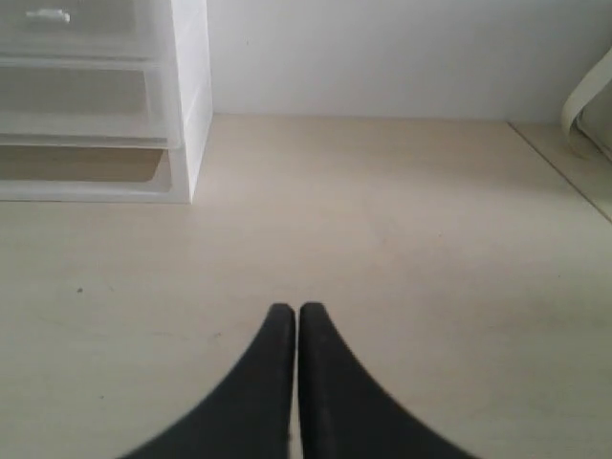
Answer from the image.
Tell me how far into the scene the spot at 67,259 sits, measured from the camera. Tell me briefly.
About 38.0cm from the camera.
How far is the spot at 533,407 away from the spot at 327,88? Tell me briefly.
It comes to 45.4cm.
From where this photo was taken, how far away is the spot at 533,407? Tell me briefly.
28.3cm from the camera.
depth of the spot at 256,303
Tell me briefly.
Somewhere near 34.6cm.
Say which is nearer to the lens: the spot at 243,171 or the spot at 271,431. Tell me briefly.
the spot at 271,431
